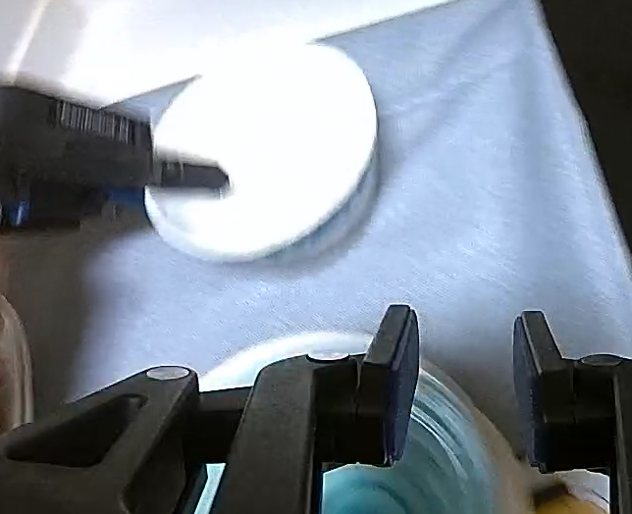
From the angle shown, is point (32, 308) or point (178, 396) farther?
point (32, 308)

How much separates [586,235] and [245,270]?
0.575ft

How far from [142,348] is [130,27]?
30.0 cm

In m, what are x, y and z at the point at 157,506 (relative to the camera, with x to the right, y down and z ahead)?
(-0.018, 0.027, 0.076)

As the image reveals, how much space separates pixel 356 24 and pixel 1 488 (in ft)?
1.402

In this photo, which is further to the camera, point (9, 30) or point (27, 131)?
point (9, 30)

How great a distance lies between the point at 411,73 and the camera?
40.4cm

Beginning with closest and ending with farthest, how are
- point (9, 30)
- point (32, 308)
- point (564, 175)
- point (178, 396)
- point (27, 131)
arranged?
1. point (178, 396)
2. point (27, 131)
3. point (564, 175)
4. point (32, 308)
5. point (9, 30)

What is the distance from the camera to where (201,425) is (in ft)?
0.306

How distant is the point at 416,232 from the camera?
1.142 ft

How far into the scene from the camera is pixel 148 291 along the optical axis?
15.78 inches

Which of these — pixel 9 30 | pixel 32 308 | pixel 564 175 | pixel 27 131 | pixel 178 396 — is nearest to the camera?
pixel 178 396

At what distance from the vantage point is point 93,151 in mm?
305

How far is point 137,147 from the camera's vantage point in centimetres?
32.2

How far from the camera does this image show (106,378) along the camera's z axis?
0.382 m

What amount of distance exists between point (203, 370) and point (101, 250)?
0.385 ft

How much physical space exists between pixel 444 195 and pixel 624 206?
0.087 m

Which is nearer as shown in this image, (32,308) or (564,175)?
(564,175)

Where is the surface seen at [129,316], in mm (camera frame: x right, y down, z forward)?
(-104, 34, 397)

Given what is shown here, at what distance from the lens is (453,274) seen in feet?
1.078

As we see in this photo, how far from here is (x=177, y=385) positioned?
93mm

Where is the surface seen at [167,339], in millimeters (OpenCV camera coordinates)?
(-79, 44, 379)

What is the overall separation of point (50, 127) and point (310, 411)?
0.778ft
